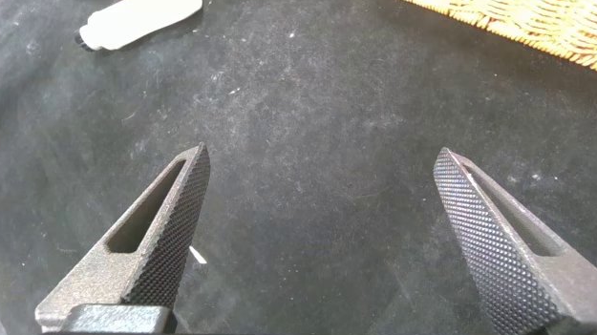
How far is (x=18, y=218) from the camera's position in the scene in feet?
1.112

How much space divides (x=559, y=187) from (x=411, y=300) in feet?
0.370

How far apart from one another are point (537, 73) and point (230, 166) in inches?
9.25

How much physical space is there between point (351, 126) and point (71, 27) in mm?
422

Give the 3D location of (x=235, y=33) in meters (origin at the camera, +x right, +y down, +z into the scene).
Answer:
(-0.063, -0.133, 0.310)

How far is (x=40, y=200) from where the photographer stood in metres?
0.334

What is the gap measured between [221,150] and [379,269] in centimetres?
16.3

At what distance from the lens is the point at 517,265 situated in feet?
0.254

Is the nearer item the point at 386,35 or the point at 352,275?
the point at 352,275

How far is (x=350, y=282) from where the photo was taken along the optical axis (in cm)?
20.7

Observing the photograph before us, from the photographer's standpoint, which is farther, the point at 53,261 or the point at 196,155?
the point at 53,261

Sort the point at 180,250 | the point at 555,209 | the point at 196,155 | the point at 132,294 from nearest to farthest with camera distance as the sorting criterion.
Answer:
1. the point at 132,294
2. the point at 180,250
3. the point at 196,155
4. the point at 555,209

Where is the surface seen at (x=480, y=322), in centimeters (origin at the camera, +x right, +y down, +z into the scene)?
(10.6, 9.0, 17.7)

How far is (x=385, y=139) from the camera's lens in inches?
9.01

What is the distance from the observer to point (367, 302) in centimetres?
20.0

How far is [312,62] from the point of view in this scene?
26.9 centimetres

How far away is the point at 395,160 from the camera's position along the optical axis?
22.2 cm

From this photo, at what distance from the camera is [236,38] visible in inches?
12.11

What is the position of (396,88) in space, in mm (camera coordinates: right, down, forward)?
(75, -61, 238)

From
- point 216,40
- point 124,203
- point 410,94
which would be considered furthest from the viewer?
point 216,40

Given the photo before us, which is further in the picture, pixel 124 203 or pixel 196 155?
pixel 124 203

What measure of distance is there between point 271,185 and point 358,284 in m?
0.098

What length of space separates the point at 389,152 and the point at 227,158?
0.134 metres
